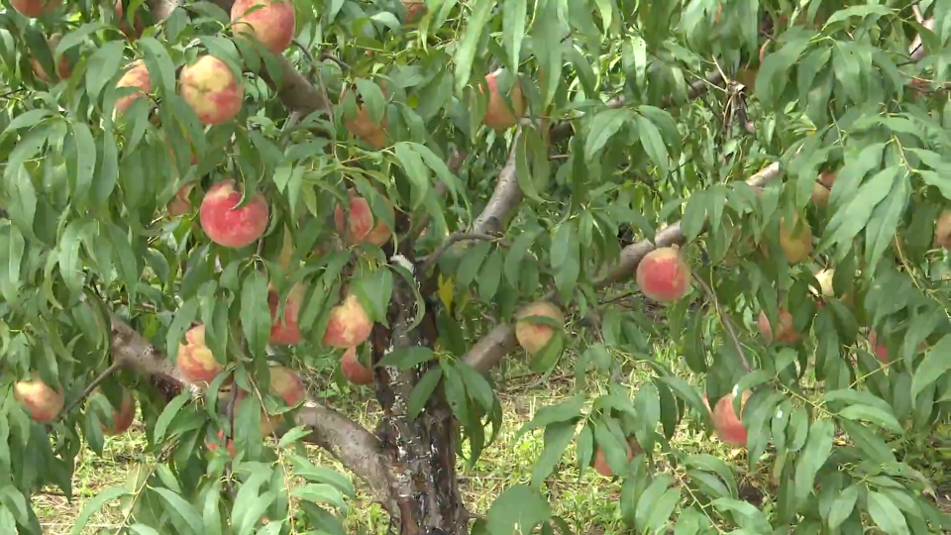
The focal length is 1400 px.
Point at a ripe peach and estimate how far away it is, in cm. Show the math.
Position in the image: (232, 216)
Edges: (201, 200), (264, 232)
Size in pixels = sqrt((264 - 201)**2 + (232 - 200)**2) = 71 px
Real size ~ 7.5 cm
Distance = focal length * real size / size in pixels = 1400 * 7.5 / 71 = 147.9 cm
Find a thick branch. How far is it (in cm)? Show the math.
Position in the image: (617, 272)
Edges: (469, 362), (778, 165)
Size in pixels = sqrt((778 - 469)**2 + (362 - 165)**2) = 366 px
Real size ~ 48.5 cm
Distance = focal length * real size / size in pixels = 1400 * 48.5 / 366 = 185.5 cm
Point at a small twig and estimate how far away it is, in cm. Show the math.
Position in the image: (724, 320)
Edges: (696, 273), (751, 371)
Size in pixels = sqrt((751 - 696)**2 + (371 - 273)**2) = 112 px
Real size ~ 13.5 cm
Distance = focal length * real size / size in pixels = 1400 * 13.5 / 112 = 168.8 cm
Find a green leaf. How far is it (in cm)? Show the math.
Position in the image: (256, 312)
Edges: (254, 271), (257, 356)
Size in pixels = sqrt((257 - 254)**2 + (356 - 271)**2) = 85 px
Real size ~ 8.7 cm
Distance = focal length * real size / size in pixels = 1400 * 8.7 / 85 = 143.3 cm
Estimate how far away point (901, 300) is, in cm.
151.2
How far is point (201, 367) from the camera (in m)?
1.686
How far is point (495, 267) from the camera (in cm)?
169.6
